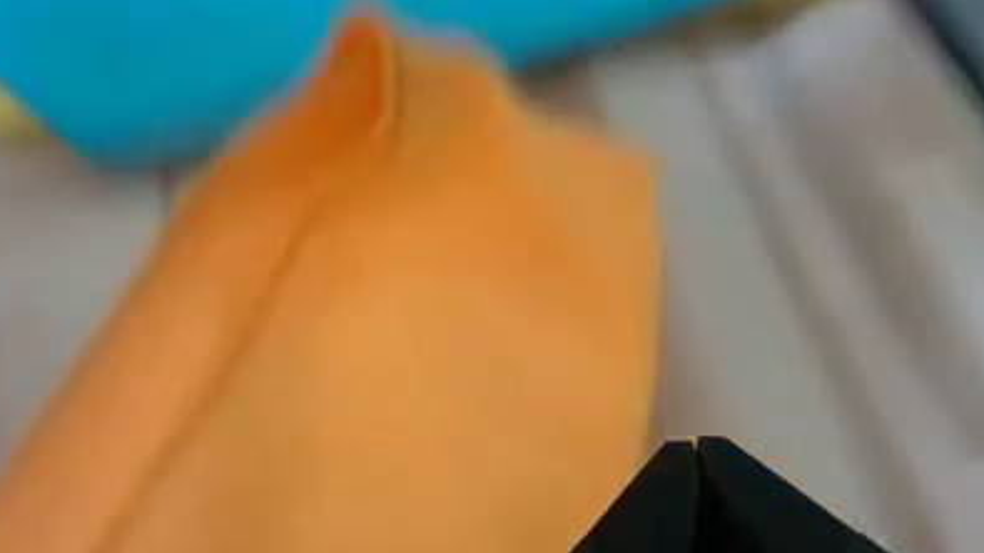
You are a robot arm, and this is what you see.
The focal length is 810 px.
If the image is split into two equal columns numbered 0 and 1 from the left, which holds the blue towel seen at (140, 1), column 0 or column 1? Answer: column 0
Which way should the camera pan to push the blue towel seen at (140, 1) out of the frame as quickly as possible: left or right? Answer: right
